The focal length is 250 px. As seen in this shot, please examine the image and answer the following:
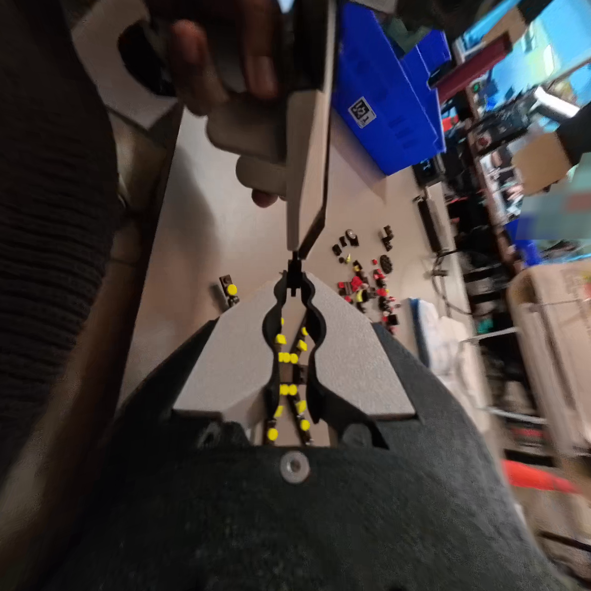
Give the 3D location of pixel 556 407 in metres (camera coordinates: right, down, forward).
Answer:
(0.364, 0.156, 0.346)

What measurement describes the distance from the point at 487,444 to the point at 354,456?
2.179 feet

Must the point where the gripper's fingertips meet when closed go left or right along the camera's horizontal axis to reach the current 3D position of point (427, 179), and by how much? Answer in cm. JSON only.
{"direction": "right", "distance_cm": 32.9}

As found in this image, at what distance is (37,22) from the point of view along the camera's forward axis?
0.388ft

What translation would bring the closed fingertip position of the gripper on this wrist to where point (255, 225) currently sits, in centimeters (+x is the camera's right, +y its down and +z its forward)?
(-3.8, -5.2, 8.4)

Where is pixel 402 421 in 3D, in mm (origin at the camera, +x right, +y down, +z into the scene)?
(27, 32, 62)

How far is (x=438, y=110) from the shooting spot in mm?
481

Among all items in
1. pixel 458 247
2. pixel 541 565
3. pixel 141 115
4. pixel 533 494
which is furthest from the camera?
pixel 533 494

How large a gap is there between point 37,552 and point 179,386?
0.125 metres

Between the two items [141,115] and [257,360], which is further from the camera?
[141,115]

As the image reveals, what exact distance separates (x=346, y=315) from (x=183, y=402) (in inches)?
2.48

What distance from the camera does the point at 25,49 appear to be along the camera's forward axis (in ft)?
0.361

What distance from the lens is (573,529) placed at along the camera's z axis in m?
3.824

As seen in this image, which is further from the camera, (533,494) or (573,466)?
(533,494)

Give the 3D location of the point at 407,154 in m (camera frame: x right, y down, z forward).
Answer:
(0.200, -0.252, 0.445)

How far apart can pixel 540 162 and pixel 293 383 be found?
223.3 cm

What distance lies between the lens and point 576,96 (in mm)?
4170

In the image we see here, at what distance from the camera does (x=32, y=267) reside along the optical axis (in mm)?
100

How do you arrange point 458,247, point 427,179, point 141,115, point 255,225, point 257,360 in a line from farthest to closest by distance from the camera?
1. point 458,247
2. point 427,179
3. point 255,225
4. point 141,115
5. point 257,360

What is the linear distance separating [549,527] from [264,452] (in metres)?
5.456

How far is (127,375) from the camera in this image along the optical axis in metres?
0.144

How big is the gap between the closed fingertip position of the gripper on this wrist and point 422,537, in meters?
0.126

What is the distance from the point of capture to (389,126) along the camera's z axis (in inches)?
16.20

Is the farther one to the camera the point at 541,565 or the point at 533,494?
the point at 533,494

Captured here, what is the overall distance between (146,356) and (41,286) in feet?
0.219

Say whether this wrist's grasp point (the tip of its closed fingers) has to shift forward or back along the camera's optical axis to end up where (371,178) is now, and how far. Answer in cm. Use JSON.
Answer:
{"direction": "forward", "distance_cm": 29.1}

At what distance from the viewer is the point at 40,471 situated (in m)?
0.114
